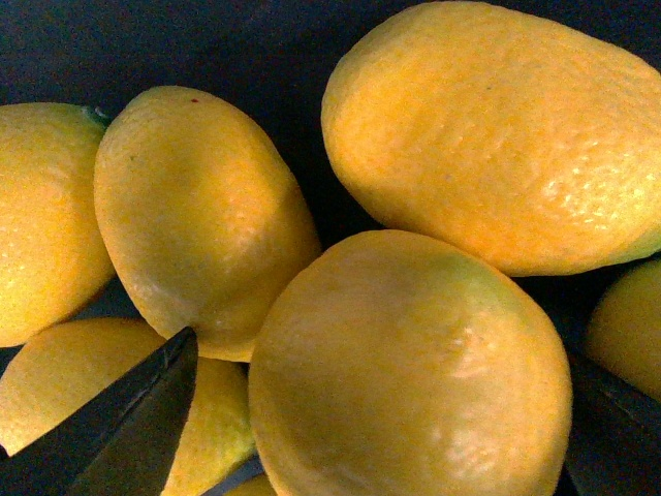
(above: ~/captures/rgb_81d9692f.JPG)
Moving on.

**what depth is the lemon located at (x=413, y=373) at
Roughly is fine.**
6 centimetres.

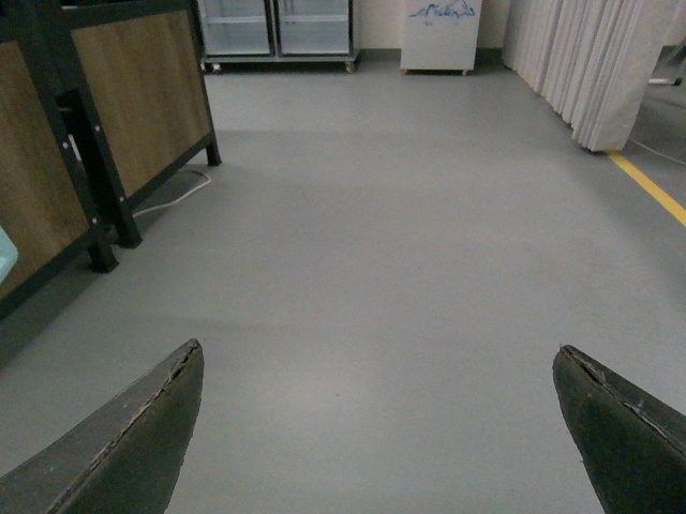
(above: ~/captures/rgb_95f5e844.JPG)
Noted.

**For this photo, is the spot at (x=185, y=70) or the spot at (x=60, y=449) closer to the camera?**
The spot at (x=60, y=449).

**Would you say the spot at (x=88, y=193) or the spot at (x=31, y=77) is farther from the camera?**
The spot at (x=88, y=193).

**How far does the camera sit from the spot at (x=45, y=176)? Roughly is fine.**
96 centimetres.

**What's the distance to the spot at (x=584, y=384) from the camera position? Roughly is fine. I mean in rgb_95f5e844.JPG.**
9 centimetres.

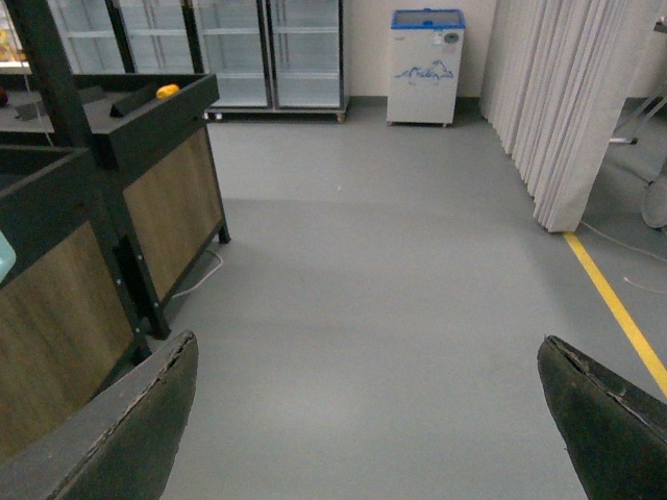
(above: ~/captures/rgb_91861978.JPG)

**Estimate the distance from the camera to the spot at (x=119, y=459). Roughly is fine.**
7 centimetres.

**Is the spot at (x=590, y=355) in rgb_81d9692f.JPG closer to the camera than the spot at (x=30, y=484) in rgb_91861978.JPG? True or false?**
False.

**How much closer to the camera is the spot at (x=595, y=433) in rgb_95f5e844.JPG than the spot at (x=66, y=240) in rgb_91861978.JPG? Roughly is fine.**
87 centimetres.

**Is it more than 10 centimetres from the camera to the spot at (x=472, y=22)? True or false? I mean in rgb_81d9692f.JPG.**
False.

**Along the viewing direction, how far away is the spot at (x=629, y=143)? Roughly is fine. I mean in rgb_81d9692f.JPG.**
7 centimetres.

